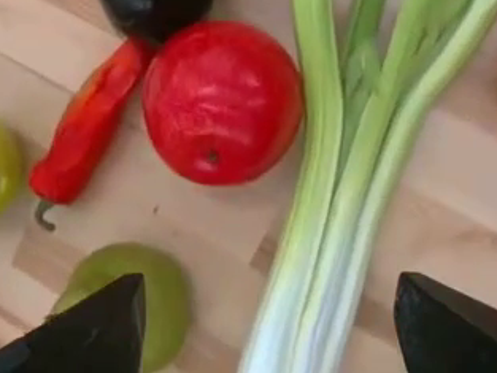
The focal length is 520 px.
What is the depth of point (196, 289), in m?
0.334
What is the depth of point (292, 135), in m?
0.257
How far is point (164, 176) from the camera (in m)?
0.328
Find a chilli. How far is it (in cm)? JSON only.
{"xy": [88, 121], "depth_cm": 30.5}
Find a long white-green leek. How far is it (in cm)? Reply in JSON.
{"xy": [323, 259], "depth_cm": 27.2}
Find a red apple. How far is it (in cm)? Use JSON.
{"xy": [219, 102], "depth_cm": 23.5}
